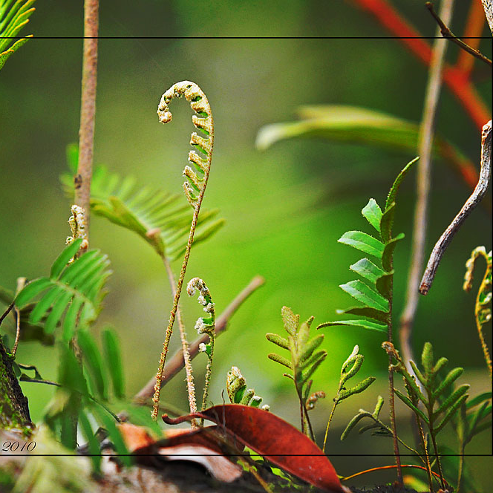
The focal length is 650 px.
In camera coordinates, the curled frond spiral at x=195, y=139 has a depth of 0.203 metres.
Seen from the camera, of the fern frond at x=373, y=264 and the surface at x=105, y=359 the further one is the fern frond at x=373, y=264.
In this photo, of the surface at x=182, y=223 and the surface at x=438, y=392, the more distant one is the surface at x=182, y=223.
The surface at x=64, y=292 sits 0.202 metres from the camera.
